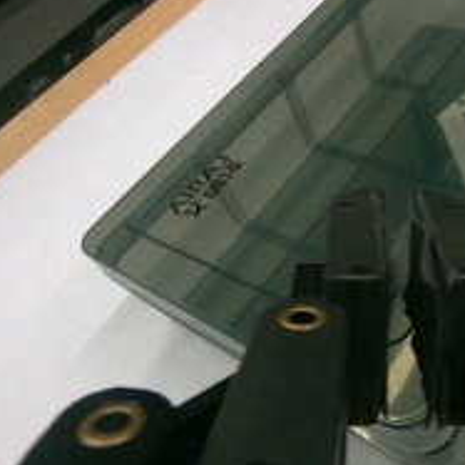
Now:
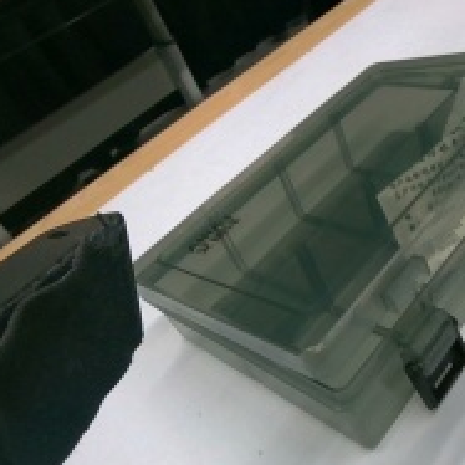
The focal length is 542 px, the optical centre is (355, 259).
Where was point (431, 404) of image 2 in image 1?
out of view
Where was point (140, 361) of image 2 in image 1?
[116, 351]
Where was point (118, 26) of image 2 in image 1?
out of view
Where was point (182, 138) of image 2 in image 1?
[144, 40]
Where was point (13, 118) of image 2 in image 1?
out of view
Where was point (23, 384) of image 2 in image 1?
on the gripper
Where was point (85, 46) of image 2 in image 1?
out of view
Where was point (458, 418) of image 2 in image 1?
out of view
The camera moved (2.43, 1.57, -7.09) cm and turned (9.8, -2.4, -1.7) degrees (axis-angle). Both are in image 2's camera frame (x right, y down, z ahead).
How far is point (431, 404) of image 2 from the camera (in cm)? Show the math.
Same point in image 1: out of view, so can't triangulate
Depth by eye ≈ 19.6 cm
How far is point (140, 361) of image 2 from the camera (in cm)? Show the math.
Same point in image 1: (116, 351)
Lens distortion: small
With the camera's turn undone = (116, 351) rotated by (-9.8, 2.4, 1.7) degrees = (129, 440)
Disparity in y = 440 - 361 = 79 px
Pixels from centre = 440 - 259 = 181 px
Depth = (focal length * move down - pixels from centre * move ahead) / disparity = (542 * 1.57 - 181 * (-7.09)) / 79 = (850.94 - (-1283.29)) / 79 = 2134.23 / 79 = 27.0 cm
